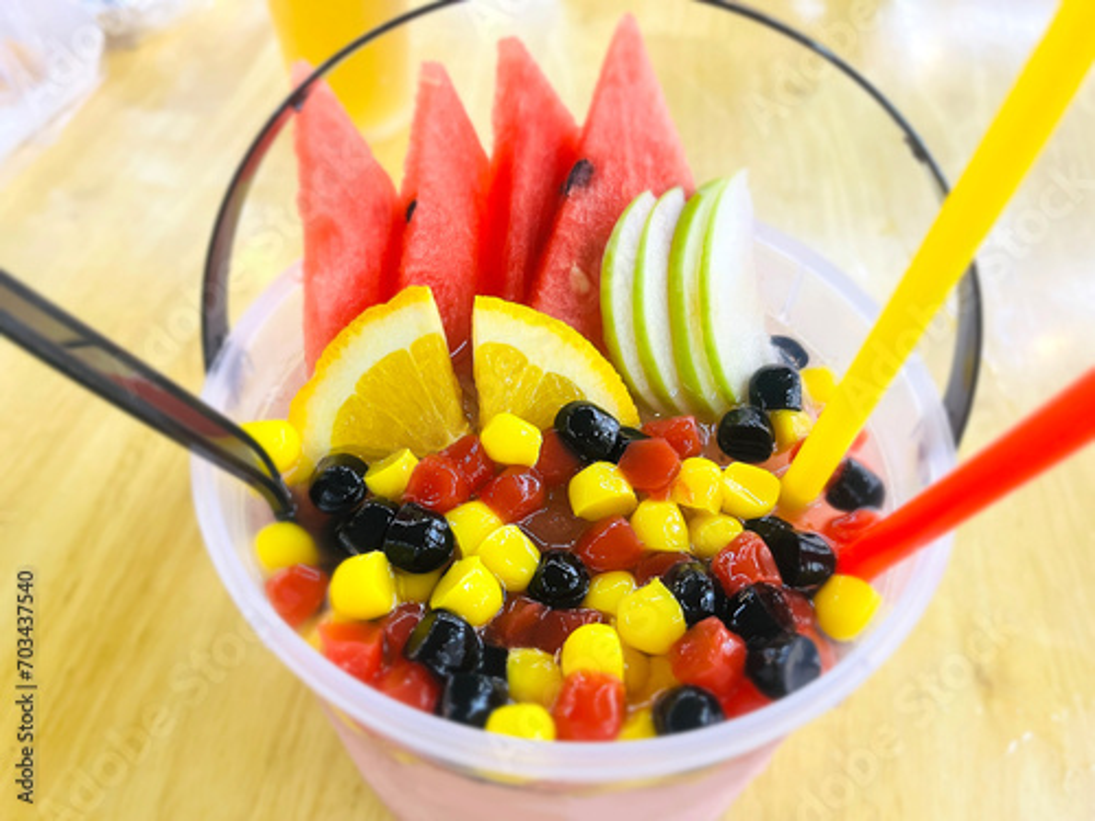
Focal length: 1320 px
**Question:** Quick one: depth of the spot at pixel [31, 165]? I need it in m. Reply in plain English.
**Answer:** The range from the camera to the spot at pixel [31, 165] is 0.426 m.

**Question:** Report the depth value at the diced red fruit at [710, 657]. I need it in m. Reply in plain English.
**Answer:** The depth of the diced red fruit at [710, 657] is 0.247 m.

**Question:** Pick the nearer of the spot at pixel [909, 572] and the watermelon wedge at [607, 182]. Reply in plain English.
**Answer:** Between the spot at pixel [909, 572] and the watermelon wedge at [607, 182], the one closer to the camera is the spot at pixel [909, 572].

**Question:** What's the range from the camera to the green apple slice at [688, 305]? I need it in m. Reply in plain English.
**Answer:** The z-distance from the camera to the green apple slice at [688, 305] is 0.294 m.

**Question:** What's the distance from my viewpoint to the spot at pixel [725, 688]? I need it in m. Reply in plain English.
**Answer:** Relative to the camera, the spot at pixel [725, 688] sits at a depth of 0.250 m.

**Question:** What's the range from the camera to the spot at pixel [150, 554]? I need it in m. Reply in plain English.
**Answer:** The spot at pixel [150, 554] appears at a camera distance of 0.331 m.

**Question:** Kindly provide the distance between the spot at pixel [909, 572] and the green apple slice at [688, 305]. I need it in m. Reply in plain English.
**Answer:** A straight line from the spot at pixel [909, 572] to the green apple slice at [688, 305] would be 0.076 m long.

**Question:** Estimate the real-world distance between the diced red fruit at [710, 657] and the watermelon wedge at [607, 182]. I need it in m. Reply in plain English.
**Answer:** The real-world distance between the diced red fruit at [710, 657] and the watermelon wedge at [607, 182] is approximately 0.123 m.

